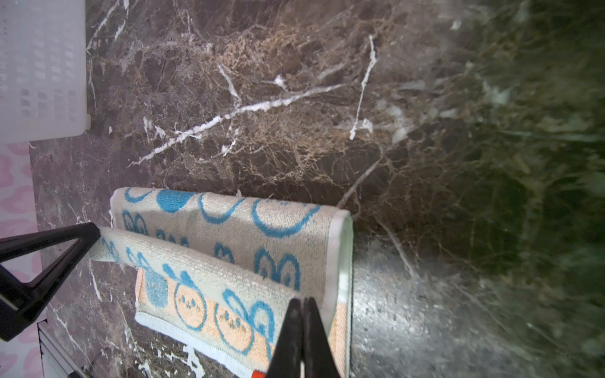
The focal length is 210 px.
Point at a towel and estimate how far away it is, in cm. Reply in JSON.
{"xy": [265, 264], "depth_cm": 14.6}
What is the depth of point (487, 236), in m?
0.105
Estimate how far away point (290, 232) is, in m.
0.134
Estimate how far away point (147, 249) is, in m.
0.170
